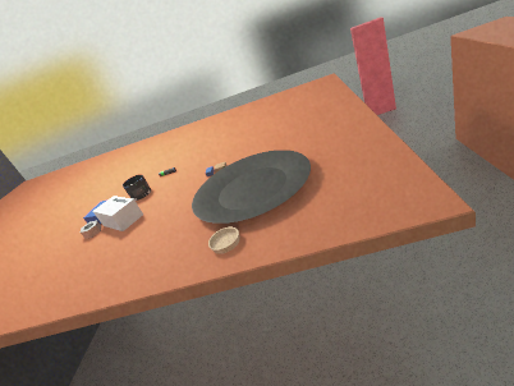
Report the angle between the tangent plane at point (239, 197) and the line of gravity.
roughly 90°
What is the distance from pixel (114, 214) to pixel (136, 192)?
roughly 133 millimeters
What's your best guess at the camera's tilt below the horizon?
roughly 29°
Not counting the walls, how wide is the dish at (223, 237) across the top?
roughly 51 millimeters
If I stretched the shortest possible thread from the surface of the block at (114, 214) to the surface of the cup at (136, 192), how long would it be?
roughly 38 millimeters
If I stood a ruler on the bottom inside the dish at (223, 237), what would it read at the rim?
roughly 9 millimeters
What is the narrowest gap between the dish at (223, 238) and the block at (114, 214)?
roughly 271 millimeters
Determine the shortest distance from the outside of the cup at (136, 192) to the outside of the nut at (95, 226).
roughly 102 millimeters
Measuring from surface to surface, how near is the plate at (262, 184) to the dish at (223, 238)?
roughly 7 millimeters
